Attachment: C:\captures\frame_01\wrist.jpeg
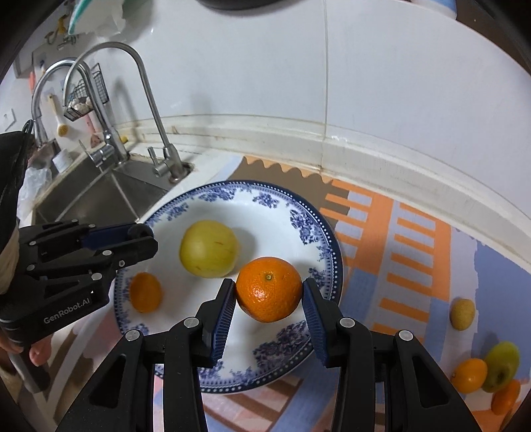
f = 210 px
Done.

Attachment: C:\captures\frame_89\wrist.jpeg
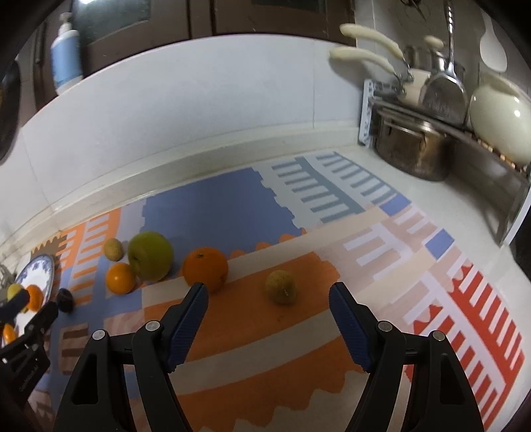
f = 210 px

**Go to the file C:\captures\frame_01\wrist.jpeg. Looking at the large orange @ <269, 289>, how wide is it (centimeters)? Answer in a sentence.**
The real width of the large orange @ <269, 289> is roughly 3.6cm.

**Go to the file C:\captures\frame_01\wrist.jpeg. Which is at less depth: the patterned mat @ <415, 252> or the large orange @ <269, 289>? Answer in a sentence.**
Between the patterned mat @ <415, 252> and the large orange @ <269, 289>, the one more in the foreground is the large orange.

